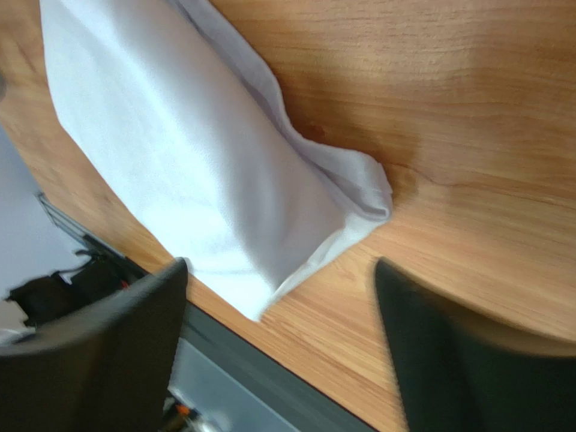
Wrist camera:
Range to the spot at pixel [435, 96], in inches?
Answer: 5.3 inches
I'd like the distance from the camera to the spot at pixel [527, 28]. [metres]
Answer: 0.107 metres
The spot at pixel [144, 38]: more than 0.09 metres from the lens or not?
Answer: yes
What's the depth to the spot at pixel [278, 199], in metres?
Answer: 0.181 metres
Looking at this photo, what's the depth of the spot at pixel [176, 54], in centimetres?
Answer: 17.1 centimetres
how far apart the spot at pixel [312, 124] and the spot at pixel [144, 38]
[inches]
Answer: 3.3 inches
